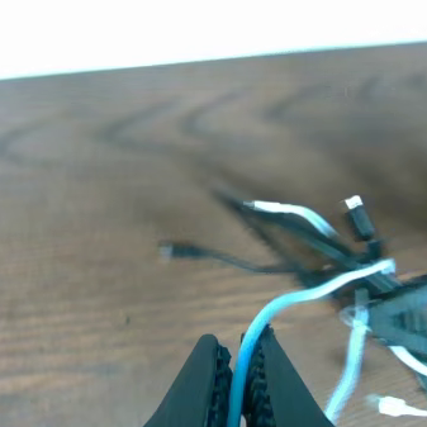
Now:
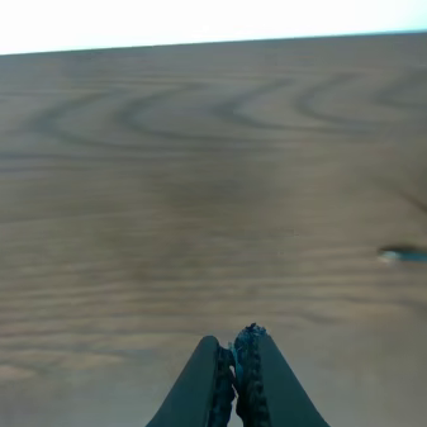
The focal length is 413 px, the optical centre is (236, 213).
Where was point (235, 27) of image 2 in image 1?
[118, 51]
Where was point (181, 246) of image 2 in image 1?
[56, 278]
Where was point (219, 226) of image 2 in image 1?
[98, 254]
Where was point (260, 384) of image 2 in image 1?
on the gripper
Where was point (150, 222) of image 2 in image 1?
[22, 255]
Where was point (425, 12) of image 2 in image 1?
[310, 30]
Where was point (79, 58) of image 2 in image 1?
out of view
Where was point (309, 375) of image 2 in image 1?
hidden
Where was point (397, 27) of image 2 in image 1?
[286, 46]
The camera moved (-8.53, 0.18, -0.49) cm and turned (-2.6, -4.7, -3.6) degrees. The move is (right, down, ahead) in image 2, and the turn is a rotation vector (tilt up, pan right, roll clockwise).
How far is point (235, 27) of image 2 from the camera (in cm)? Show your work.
Match in image 1: (118, 51)
Lens distortion: small
With the camera's turn undone = (118, 51) rotated by (2.6, 4.7, 3.6) degrees = (163, 26)
Shift in x = 163 − 235 = -72 px
Pixels from centre = 163 − 236 = -73 px
Depth = (focal length × move right − pixels from centre × move ahead) ÷ shift = (413 × (-8.53) − (-73) × (-0.49)) ÷ (-72) = (-3522.89 − 35.77) ÷ (-72) = -3558.66 ÷ (-72) = 49.4 cm
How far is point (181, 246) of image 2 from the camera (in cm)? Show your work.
Match in image 1: (56, 278)
Lens distortion: small
With the camera's turn undone = (56, 278) rotated by (2.6, 4.7, 3.6) degrees = (93, 247)
Shift in x = 93 − 181 = -88 px
Pixels from centre = 93 − 236 = -143 px
Depth = (focal length × move right − pixels from centre × move ahead) ÷ shift = (413 × (-8.53) − (-143) × (-0.49)) ÷ (-88) = (-3522.89 − 70.07) ÷ (-88) = -3592.96 ÷ (-88) = 40.8 cm
